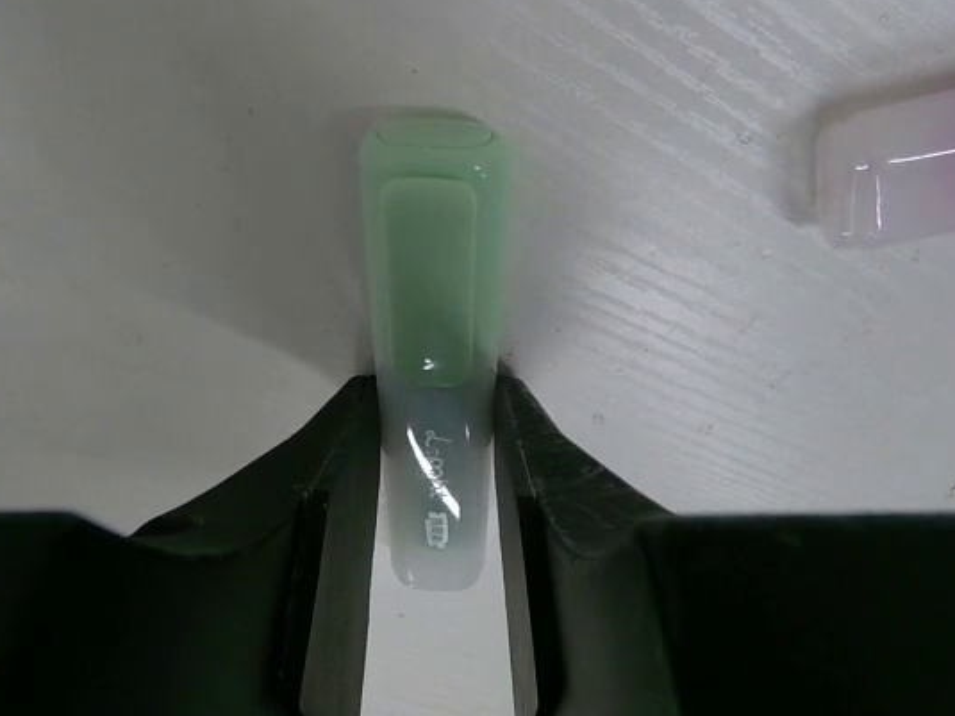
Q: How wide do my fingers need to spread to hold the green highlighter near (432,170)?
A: Approximately 2.2 cm.
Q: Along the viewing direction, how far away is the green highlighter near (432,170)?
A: Approximately 10.5 cm.
